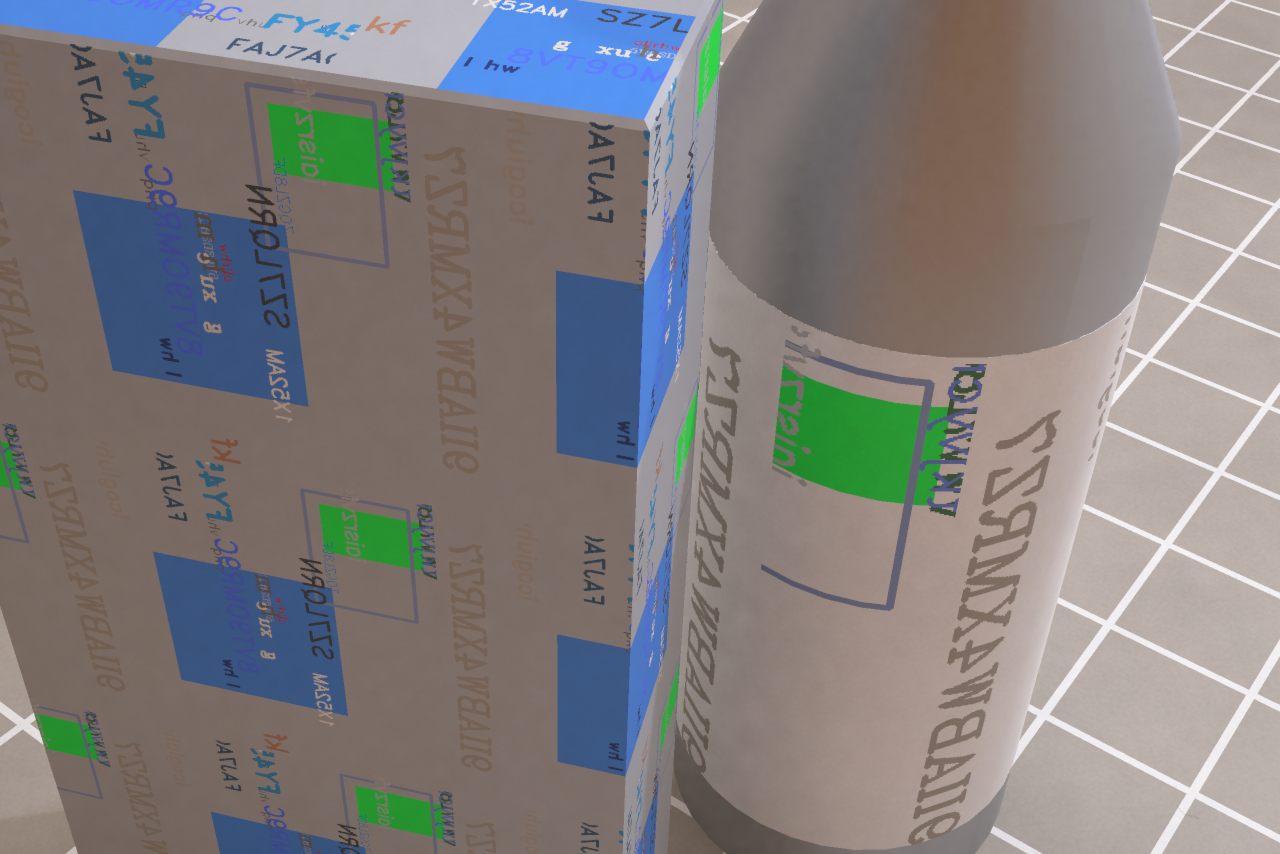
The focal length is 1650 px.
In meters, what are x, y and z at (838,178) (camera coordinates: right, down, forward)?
(0.025, -0.032, 0.211)

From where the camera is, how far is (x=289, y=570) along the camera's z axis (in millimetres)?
212

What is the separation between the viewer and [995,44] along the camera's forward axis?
0.663 feet

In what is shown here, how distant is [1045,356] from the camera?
0.22 meters

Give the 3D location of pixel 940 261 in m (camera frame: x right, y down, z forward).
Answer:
(0.039, -0.021, 0.212)

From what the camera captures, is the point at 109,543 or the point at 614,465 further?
the point at 109,543

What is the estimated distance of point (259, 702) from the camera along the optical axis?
0.23 meters

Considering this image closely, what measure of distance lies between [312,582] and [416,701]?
23 mm

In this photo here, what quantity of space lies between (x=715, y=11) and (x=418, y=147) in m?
0.04

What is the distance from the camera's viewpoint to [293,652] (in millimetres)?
223

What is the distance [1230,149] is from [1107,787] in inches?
10.48

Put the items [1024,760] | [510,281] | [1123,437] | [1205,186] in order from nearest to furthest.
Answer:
[510,281]
[1024,760]
[1123,437]
[1205,186]

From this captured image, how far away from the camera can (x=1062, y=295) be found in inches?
8.58

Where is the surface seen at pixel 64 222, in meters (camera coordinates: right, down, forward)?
(-0.065, -0.023, 0.185)

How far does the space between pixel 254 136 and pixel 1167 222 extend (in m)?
0.37

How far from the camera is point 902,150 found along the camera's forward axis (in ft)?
0.68

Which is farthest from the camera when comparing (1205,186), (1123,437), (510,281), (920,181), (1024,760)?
(1205,186)

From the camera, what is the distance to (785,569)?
25.5 centimetres

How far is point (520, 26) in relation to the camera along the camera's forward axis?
0.570ft

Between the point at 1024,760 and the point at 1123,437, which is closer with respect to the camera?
the point at 1024,760

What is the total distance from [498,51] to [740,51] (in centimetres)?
6.7

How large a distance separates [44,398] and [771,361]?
0.10 meters
